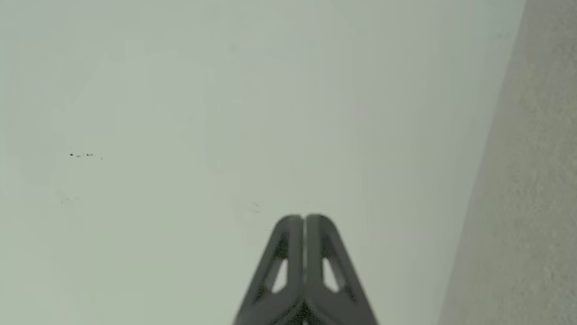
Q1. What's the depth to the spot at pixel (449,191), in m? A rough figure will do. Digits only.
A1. 0.68

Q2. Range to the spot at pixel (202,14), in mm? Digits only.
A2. 586

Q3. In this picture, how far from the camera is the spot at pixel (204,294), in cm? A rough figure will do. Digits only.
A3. 82

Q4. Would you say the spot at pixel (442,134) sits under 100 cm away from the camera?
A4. Yes.

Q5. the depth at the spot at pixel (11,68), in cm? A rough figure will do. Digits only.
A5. 63

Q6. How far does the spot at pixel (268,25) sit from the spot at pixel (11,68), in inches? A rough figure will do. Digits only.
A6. 13

